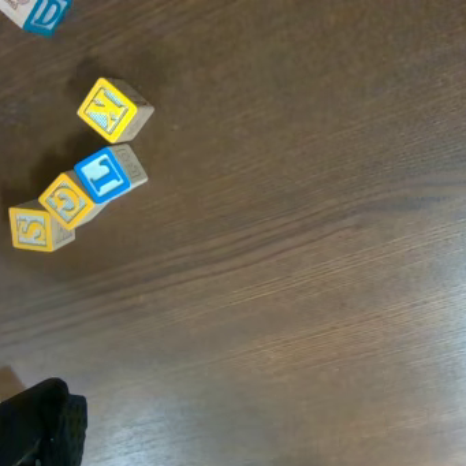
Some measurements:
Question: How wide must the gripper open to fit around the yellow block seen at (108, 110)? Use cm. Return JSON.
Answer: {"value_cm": 3.1}

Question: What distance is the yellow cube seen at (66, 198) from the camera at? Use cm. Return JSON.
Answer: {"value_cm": 30.7}

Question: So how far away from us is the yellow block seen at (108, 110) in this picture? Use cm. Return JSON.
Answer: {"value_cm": 28.6}

